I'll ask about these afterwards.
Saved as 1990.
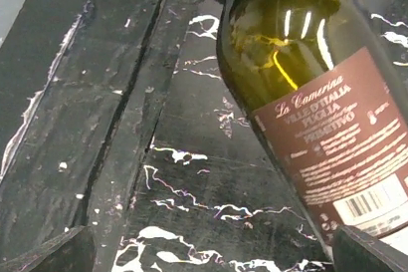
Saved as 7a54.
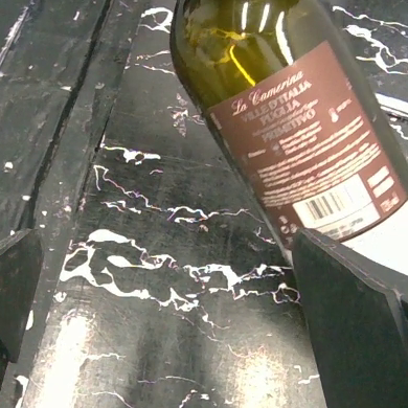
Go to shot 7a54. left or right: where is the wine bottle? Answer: Right.
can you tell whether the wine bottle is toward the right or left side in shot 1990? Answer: Right.
